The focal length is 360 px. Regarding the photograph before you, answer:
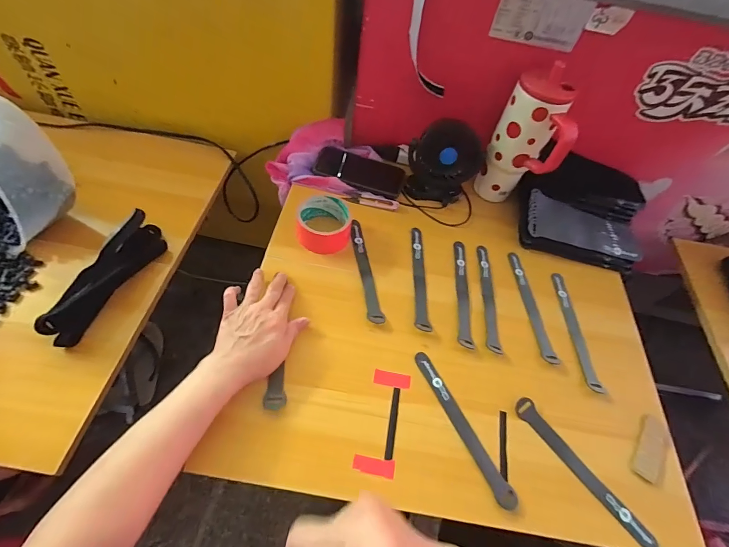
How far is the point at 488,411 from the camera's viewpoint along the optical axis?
0.463 meters

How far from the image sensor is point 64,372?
50.2cm

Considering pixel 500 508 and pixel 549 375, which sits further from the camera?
pixel 549 375

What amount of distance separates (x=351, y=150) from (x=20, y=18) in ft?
2.046

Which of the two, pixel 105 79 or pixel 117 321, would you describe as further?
pixel 105 79

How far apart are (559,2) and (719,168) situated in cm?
43.7

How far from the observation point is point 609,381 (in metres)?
0.501

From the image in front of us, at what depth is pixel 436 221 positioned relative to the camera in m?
0.637

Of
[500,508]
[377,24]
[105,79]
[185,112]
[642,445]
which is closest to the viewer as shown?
[500,508]

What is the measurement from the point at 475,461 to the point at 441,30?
62.0 centimetres

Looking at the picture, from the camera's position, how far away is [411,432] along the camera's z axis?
438 mm

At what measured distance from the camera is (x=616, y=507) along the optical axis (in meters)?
0.414

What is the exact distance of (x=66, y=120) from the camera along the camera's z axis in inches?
30.87

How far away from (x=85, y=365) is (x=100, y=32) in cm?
58.4

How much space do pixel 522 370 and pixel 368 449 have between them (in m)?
0.242

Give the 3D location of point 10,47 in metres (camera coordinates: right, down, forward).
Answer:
(-0.674, -0.432, 0.677)

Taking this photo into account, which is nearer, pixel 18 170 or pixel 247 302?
pixel 247 302

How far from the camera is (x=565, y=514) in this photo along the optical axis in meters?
0.408

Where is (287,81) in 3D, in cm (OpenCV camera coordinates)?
(-18.4, -45.9, 84.7)

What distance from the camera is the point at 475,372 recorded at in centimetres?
48.8

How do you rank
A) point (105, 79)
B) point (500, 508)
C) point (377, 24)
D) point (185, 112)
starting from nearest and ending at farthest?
point (500, 508) → point (377, 24) → point (105, 79) → point (185, 112)

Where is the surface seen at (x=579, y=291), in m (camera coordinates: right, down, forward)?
(0.355, 0.030, 0.585)

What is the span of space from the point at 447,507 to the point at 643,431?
28.5 cm
